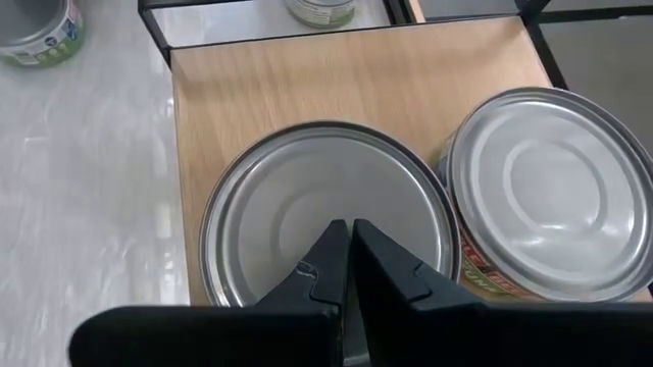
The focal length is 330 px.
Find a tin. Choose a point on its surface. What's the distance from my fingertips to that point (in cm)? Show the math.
Where the fingertips would meet: at (357, 239), depth ≈ 10.9 cm
Tin: at (328, 171), depth ≈ 11.2 cm
Ahead = object depth − fingertip depth = 11.2 − 10.9 = 0.3 cm
Right of the fingertips ≈ -1.0 cm
Down from the fingertips ≈ -2.2 cm
Distance = √(ahead² + right² + down²) = √(0.3² + (-1.0)² + (-2.2)²) = 2.4 cm
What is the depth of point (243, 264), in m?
0.102
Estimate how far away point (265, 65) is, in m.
0.165
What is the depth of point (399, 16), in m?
0.365
